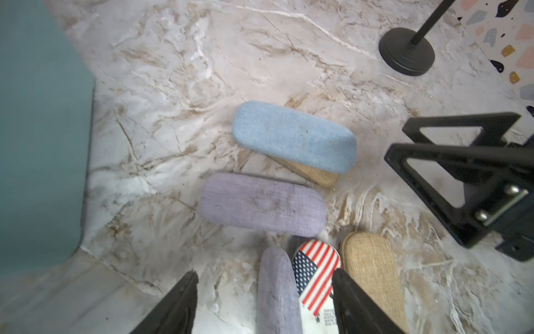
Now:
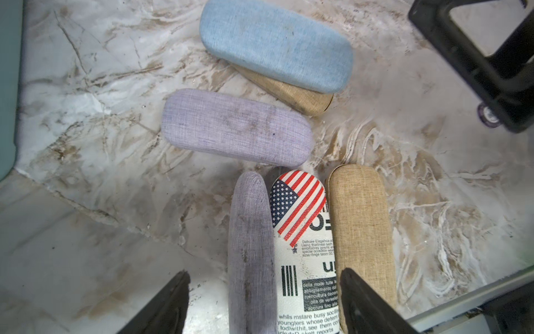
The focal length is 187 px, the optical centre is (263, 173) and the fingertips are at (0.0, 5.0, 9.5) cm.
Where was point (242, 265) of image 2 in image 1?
out of view
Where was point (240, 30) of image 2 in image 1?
[265, 130]
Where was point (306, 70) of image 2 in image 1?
[319, 159]
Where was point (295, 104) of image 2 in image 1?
[310, 179]
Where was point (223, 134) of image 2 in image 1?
[252, 213]
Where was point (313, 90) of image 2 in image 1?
[325, 170]
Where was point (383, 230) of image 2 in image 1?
[395, 297]
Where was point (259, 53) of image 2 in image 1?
[281, 147]
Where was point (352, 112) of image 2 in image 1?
[358, 179]
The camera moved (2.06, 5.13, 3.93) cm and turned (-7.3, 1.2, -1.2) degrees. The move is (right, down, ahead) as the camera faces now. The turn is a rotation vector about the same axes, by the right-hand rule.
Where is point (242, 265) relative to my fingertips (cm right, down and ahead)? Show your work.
Match in image 1: out of view, so can't triangulate
Depth: about 13.8 cm
Right of the camera: about -1.6 cm
Down from the camera: about 6.3 cm
Offset = (right, down, depth) - fingertips = (-1.6, 6.3, 13.8) - (0.0, 5.0, 9.5) = (-1.6, 1.3, 4.3) cm
If I closed now, would that point be between the fingertips? no
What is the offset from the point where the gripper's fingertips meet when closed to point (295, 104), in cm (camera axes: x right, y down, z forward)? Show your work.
Match in image 1: (310, 179)
Lens distortion: small, but non-square pixels can throw off triangulation
Depth: about 21.8 cm
Right of the camera: about 3.7 cm
Down from the camera: about -7.5 cm
Offset = (right, down, depth) - fingertips = (3.7, -7.5, 21.8) - (0.0, 5.0, 9.5) = (3.7, -12.5, 12.3) cm
If I closed now, would that point be between the fingertips? no
